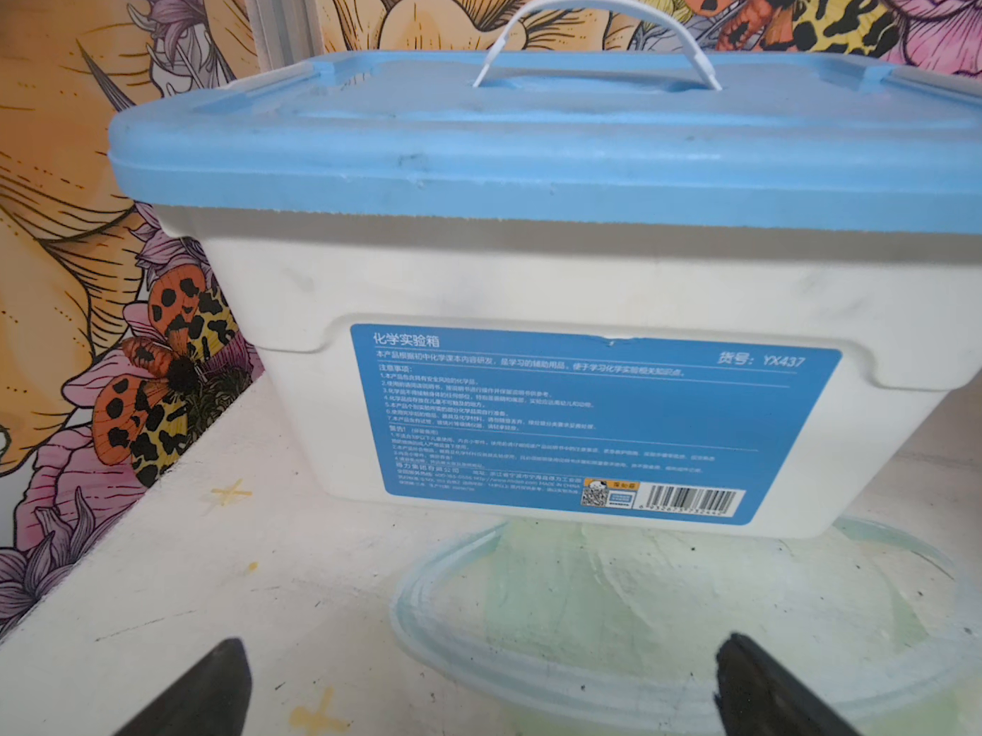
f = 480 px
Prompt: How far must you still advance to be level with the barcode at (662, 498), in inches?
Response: 4.6 in

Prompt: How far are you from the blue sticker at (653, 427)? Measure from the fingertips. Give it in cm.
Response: 12.4 cm

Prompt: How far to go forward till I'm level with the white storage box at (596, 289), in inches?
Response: 3.5 in

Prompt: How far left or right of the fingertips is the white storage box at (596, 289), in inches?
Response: right 1.3 in

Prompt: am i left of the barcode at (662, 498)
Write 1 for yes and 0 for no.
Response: 1

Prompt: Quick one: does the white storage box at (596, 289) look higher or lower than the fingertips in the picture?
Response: higher

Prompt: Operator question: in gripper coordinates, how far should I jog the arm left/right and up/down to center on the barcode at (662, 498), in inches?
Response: right 3.2 in, down 2.0 in

